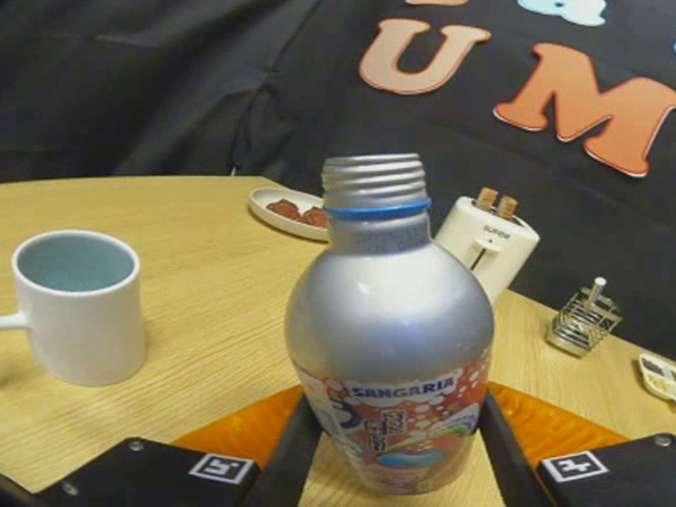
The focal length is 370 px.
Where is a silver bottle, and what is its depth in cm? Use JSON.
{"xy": [389, 323], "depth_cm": 9.5}
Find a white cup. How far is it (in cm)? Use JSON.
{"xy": [78, 306], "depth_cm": 13.1}
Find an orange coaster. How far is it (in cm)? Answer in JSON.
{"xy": [232, 437], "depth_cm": 9.7}
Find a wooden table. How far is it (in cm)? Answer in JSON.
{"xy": [198, 289], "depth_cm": 33.3}
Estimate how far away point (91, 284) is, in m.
0.190
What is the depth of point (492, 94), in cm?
75.7
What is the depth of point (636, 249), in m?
0.716
